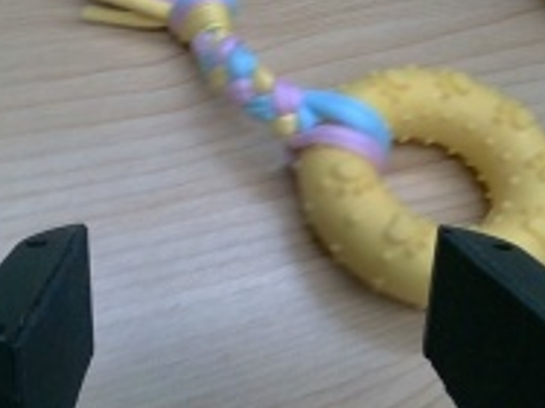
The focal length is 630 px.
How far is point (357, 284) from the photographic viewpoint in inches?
6.52

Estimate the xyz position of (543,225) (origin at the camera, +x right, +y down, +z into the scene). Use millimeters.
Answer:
(66, 6, 163)

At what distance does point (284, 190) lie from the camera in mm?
176

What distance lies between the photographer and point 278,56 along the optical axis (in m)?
0.203

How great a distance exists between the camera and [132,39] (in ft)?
0.643

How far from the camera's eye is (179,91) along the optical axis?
7.41 inches

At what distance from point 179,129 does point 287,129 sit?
3.5 cm

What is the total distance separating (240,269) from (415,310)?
46 mm

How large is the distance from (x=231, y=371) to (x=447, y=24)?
144mm

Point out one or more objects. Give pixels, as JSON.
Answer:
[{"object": "yellow ring toy", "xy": [438, 185]}]

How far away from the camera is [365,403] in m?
0.150

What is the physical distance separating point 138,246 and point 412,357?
2.89 inches

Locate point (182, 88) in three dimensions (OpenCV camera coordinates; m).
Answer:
(-0.027, -0.034, 0.189)

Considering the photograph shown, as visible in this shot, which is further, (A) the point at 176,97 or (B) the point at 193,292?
(A) the point at 176,97

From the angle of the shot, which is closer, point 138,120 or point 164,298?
point 164,298

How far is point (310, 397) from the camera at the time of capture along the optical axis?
0.484 ft

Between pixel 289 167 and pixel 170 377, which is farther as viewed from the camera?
pixel 289 167

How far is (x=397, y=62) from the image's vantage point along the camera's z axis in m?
0.211
